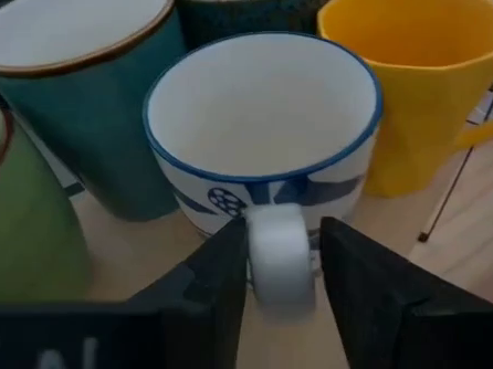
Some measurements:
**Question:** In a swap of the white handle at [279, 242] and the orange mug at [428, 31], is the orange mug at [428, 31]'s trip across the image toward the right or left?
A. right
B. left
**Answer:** B

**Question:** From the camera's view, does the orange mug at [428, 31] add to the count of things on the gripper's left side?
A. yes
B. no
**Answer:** B

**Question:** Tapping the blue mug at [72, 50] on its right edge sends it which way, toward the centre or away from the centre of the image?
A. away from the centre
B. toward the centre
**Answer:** A

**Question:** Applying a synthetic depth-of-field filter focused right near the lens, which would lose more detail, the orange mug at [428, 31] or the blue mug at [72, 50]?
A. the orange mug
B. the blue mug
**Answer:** A

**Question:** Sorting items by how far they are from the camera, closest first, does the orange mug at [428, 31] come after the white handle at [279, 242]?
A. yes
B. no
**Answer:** A

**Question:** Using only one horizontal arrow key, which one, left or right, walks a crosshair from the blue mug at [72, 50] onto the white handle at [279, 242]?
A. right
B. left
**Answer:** A

